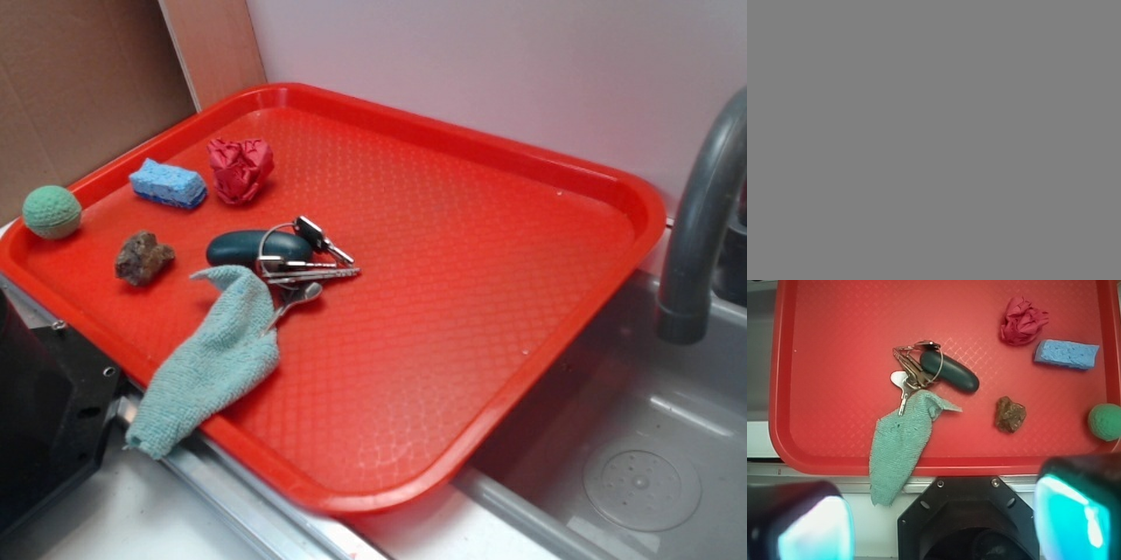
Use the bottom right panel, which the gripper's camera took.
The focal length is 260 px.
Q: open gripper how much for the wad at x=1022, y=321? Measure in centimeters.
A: roughly 4.7 cm
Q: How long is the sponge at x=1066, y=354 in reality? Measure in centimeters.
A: Roughly 6.8 cm at its longest.
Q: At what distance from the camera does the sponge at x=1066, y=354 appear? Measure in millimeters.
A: 276 mm.
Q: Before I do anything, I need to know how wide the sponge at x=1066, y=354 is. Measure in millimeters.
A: About 28 mm, judging by the image.
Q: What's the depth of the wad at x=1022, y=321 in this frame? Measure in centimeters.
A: That's 27.7 cm.
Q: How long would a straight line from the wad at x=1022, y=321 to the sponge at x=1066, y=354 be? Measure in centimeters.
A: Estimated: 6.1 cm.
